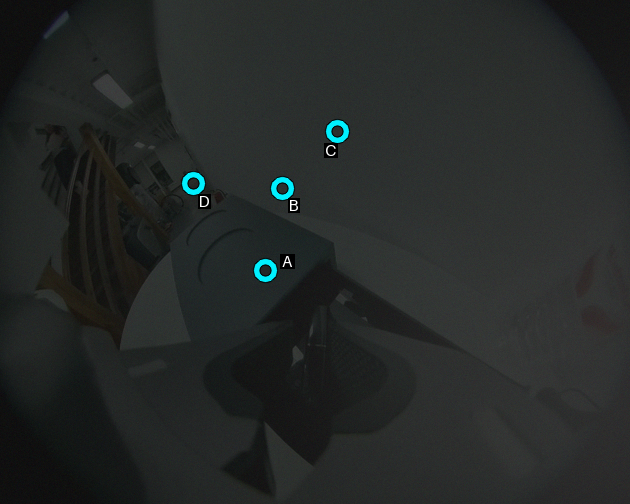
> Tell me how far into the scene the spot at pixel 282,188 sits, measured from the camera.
35.9 cm
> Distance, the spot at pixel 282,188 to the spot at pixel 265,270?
28.7 cm
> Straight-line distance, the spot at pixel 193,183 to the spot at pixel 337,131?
557.4 cm
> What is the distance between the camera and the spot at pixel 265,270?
13.4 cm
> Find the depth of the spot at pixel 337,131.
15.0 cm
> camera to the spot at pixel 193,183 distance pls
374.3 cm
